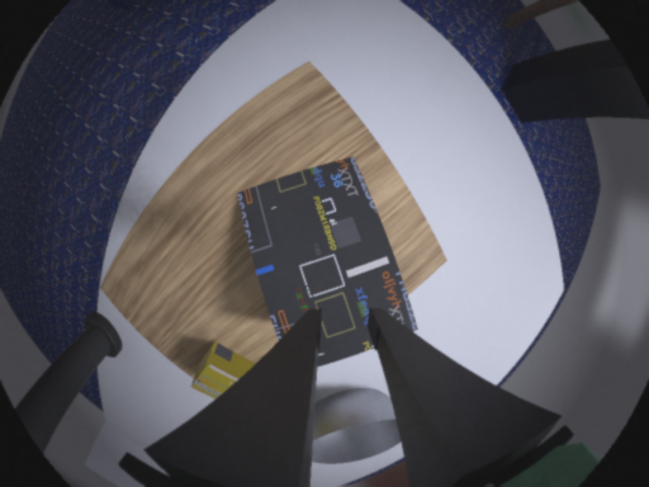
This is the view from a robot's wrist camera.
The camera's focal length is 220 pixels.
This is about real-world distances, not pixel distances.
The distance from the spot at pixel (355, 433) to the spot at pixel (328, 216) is 46.9 centimeters.
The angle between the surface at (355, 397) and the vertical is 21°.
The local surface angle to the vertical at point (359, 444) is 12°.
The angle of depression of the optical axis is 72°.
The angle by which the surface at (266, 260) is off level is 27°.
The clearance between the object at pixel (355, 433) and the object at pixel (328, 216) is 15.6 centimeters.
